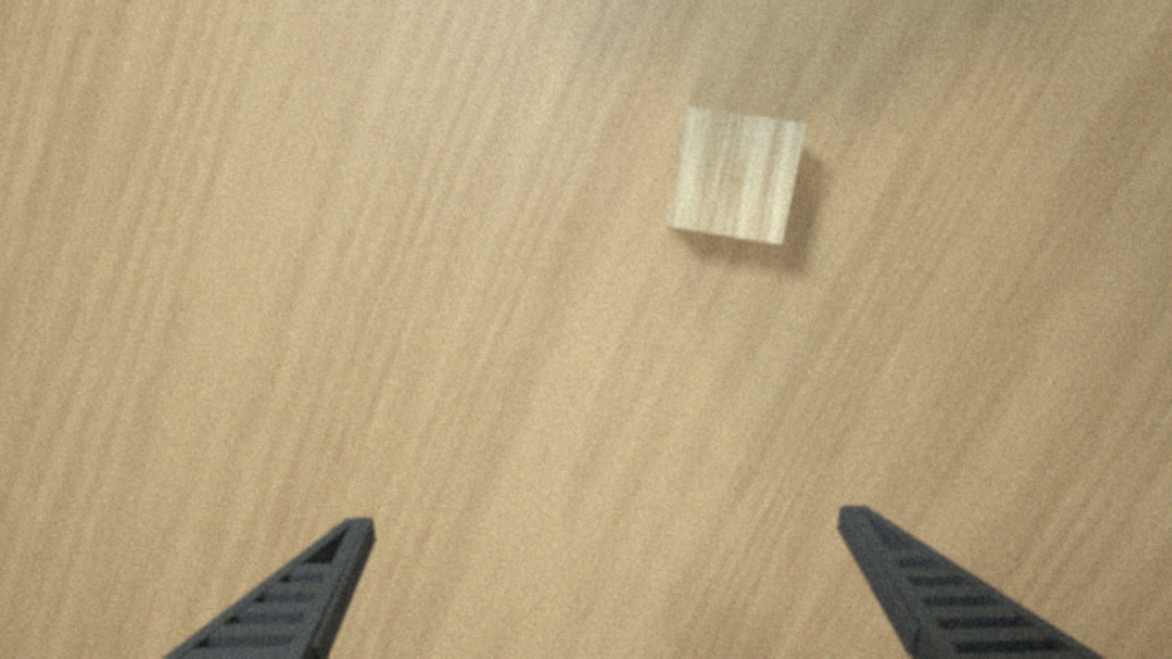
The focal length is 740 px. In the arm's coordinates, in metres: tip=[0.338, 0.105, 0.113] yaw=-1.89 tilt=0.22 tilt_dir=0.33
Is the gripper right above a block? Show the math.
Block: at (735, 174)
Going straight down, the gripper lands at: (648, 323)
Error right in the image ~ 0.028 m
Error up in the image ~ 0.052 m
Image right, in the arm's axes = (cos(yaw), sin(yaw)) = (cos(-1.89), sin(-1.89)) = (-0.314, -0.949)
Image up, in the arm's axes = (-sin(yaw), cos(yaw)) = (0.949, -0.314)
Move = error right * image right + error up * image up = 0.028 * (-0.314, -0.949) + 0.052 * (0.949, -0.314) = (0.041, -0.043) m
Target = tip + move = (0.338, 0.105) + (0.041, -0.043) = (0.379, 0.062) m
Distance to move = sqrt(0.041**2 + (-0.043)**2) = 0.059 m
Lined up (within 0.02 m)? 0.059 >= 0.02, so no
